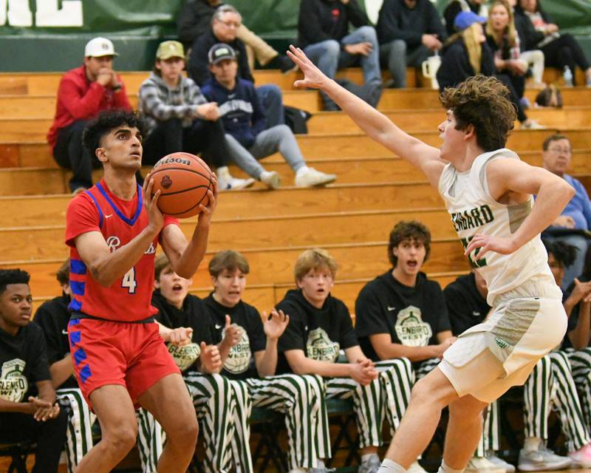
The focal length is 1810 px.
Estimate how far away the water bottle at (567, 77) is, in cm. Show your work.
Opposite edges: (567, 65), (568, 86)
Actual size ≈ 22.4 cm
Apparent size = √((568 - 567)² + (86 - 65)²) = 21 px
Distance from the camera = focal length × actual size / apparent size = 1810 × 22.4 / 21 = 1930.7 cm
